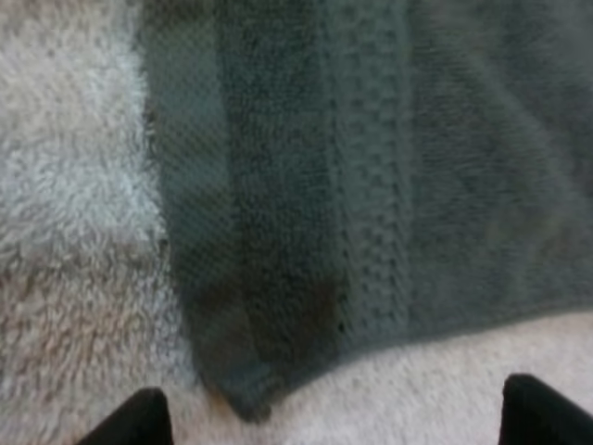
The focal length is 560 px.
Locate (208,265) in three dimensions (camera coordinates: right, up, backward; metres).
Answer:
(-0.024, -0.008, -0.137)

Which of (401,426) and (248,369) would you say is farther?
(401,426)

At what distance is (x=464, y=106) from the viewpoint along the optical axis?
17.0 centimetres

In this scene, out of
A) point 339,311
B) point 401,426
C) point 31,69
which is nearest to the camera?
point 31,69

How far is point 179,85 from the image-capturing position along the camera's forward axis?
0.13 m

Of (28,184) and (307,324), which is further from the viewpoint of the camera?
(307,324)

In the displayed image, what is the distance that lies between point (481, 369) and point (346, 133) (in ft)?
0.33

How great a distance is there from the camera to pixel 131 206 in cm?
12.6

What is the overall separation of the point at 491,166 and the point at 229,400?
0.11 meters

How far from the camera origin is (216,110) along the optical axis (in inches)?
5.19

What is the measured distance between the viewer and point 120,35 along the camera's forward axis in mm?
119

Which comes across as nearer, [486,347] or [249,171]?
[249,171]

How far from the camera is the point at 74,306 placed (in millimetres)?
123

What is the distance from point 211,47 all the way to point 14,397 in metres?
0.09

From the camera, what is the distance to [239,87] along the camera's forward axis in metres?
0.13

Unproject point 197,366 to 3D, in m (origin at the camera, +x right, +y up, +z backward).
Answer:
(-0.028, -0.033, -0.141)

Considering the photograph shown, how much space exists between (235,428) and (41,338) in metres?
0.06

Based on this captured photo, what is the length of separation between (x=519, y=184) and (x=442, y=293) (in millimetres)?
46

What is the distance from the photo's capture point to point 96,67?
118mm

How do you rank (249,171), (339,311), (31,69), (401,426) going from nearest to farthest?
(31,69) < (249,171) < (339,311) < (401,426)

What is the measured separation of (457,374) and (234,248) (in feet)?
0.31

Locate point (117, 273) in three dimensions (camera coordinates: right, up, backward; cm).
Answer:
(-4.3, -0.9, -12.7)

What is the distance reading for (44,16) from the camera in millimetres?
112
